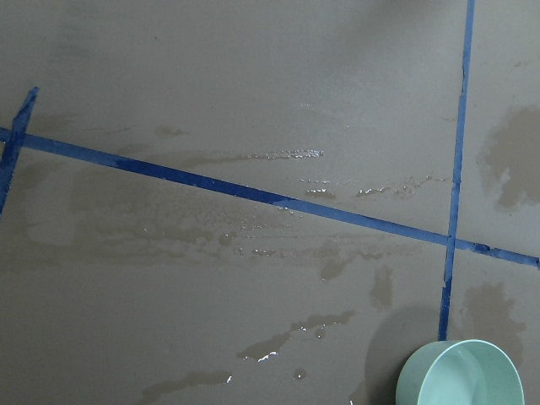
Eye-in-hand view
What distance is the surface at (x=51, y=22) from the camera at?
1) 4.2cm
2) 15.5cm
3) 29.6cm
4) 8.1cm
3
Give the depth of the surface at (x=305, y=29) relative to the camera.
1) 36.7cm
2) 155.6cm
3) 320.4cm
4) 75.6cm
1
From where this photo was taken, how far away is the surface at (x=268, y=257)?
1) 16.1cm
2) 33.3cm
2
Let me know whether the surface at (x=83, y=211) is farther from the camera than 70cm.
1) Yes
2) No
2
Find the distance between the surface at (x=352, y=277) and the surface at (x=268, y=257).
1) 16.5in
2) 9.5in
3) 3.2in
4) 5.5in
3
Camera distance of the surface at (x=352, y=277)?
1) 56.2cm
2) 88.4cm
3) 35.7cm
3
